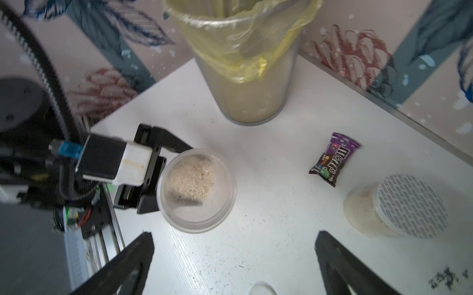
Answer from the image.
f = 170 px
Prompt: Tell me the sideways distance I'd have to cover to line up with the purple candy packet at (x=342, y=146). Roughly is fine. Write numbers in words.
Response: right by twenty-five centimetres

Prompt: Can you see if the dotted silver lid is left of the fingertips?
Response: no

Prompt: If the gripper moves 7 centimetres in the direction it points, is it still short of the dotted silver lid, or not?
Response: yes

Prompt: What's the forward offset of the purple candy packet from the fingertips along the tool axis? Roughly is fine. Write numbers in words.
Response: twenty-eight centimetres

